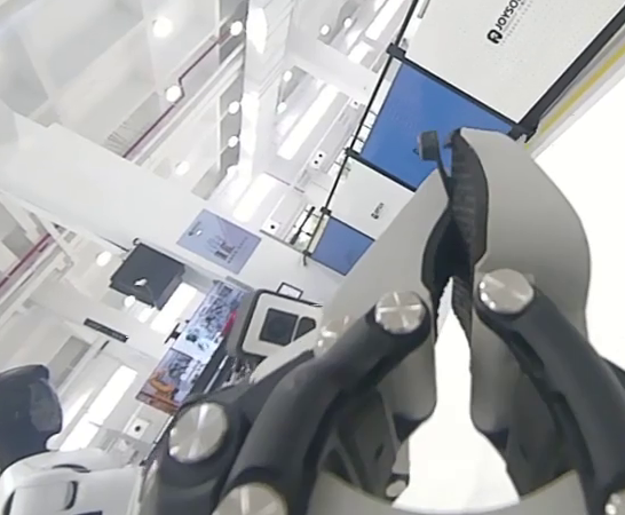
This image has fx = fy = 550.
> Which is at less depth: the spot at 197,127 or the spot at 45,467?
A: the spot at 45,467
B: the spot at 197,127
A
> What depth would a depth sensor at the camera report for the spot at 247,204?
A: 51 feet
B: 216 feet
C: 25 feet
D: 105 feet
C
> The spot at 475,94 — depth?
A: 10 feet
B: 16 feet
A
